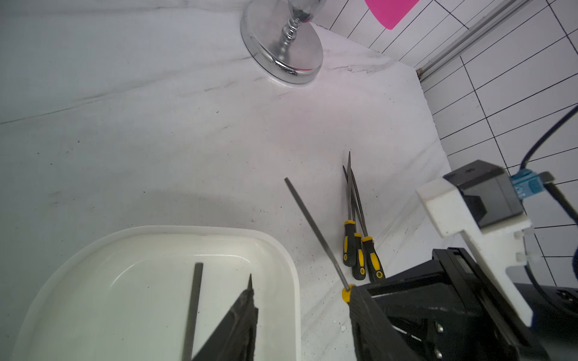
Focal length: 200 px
Checking point (298, 55) against point (86, 114), the farther from the camera turns out to be point (298, 55).
As far as I can tell, point (511, 47) is 0.49 m from the camera.
For point (133, 69) versus point (72, 150), closer to the camera is point (72, 150).
The range from the camera to point (69, 32) is 0.21 m.
The direct distance between point (298, 55) and point (174, 112) works out to 0.22 m.
Seen from the camera, point (174, 112) lies at a depth of 0.24 m.
